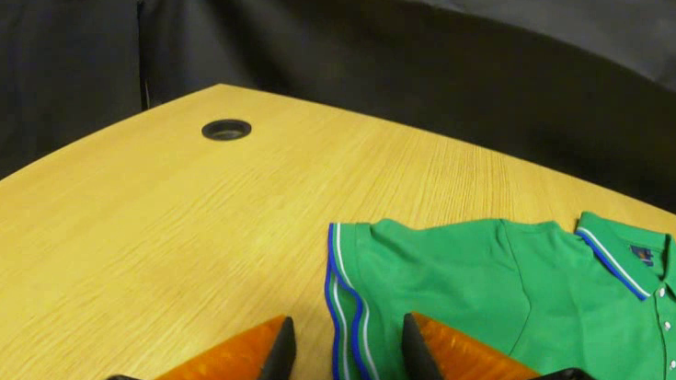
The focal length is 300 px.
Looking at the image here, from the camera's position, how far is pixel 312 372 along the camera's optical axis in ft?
0.379

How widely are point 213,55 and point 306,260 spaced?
0.441 meters

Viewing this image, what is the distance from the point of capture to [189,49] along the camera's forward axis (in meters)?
0.421

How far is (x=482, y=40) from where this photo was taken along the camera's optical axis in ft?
0.924

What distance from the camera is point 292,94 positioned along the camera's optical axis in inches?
17.10

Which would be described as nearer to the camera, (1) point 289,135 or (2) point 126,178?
(2) point 126,178

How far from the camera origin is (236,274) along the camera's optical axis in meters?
0.156

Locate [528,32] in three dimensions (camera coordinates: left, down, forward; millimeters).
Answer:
(-220, -212, 248)

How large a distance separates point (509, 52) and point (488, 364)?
361 mm

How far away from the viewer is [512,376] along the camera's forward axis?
2.77 inches

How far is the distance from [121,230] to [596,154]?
1.755 ft

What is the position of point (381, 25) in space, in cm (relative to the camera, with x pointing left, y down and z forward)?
(-5.0, -24.0, 32.1)

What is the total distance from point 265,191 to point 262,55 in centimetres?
31.3

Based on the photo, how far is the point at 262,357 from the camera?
0.316 feet

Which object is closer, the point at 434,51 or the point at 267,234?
the point at 267,234

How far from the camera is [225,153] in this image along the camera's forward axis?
263 mm
